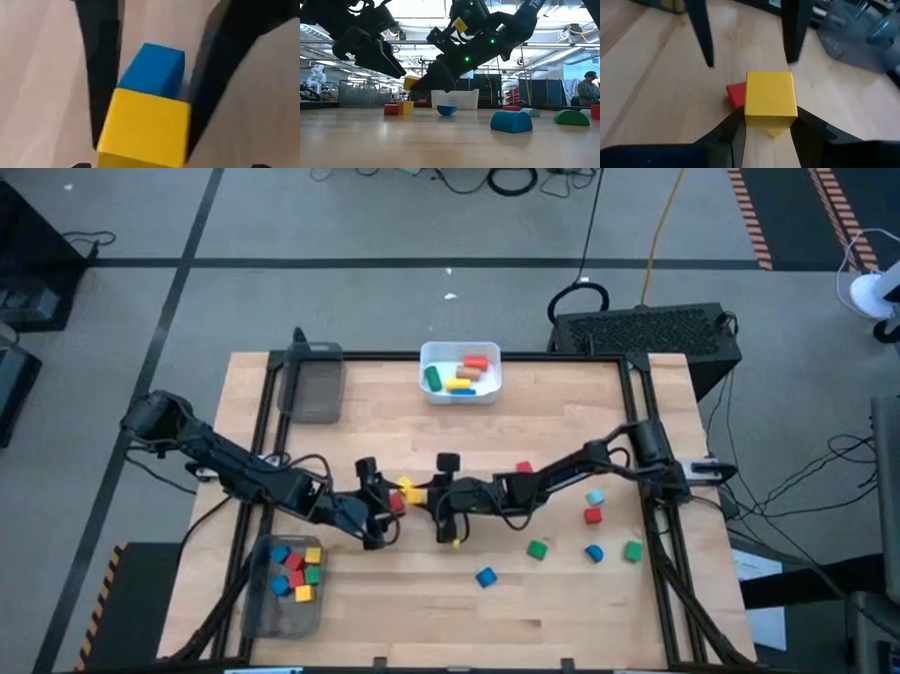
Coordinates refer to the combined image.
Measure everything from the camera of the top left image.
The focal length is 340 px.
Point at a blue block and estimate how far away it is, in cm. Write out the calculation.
Position in the image: (153, 70)
Edges: (130, 64), (183, 75)
Size in pixels = sqrt((183 - 130)^2 + (75 - 64)^2) = 54 px
True size ≈ 3.5 cm
Depth = focal length * true size / size in pixels = 340 * 3.5 / 54 = 22.0 cm
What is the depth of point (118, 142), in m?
0.116
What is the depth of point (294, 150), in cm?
18.8
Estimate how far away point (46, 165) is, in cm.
22.5
